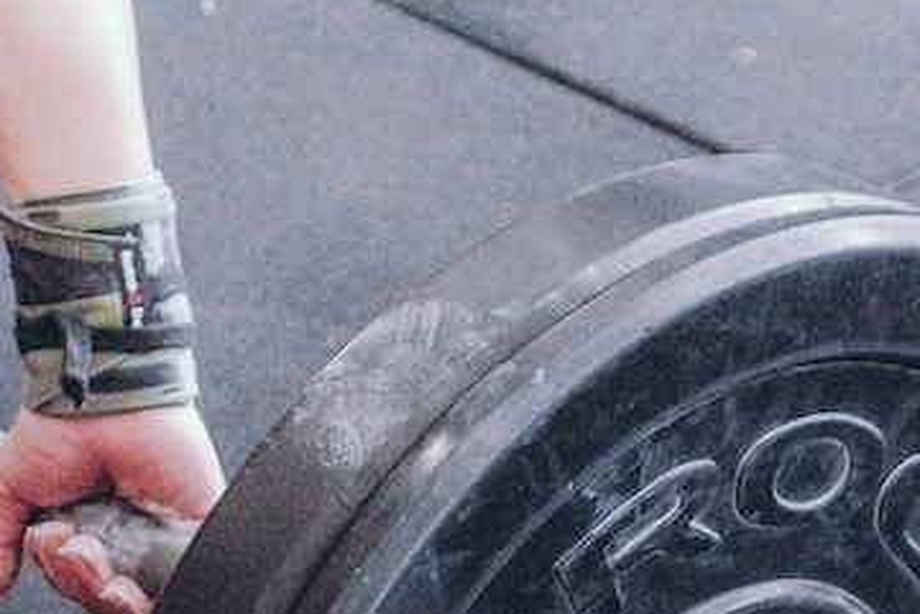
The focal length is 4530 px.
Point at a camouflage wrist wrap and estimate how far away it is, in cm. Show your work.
Pixel: (100, 300)
Endpoints: (88, 195), (113, 413)
Size in the image = sqrt((113 - 88)^2 + (413 - 195)^2) = 219 px
True size: about 9.1 cm
Distance = focal length * true size / size in the image = 4530 * 9.1 / 219 = 188.2 cm
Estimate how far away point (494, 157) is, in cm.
278.9
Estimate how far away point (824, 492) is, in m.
1.74
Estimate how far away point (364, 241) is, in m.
2.71
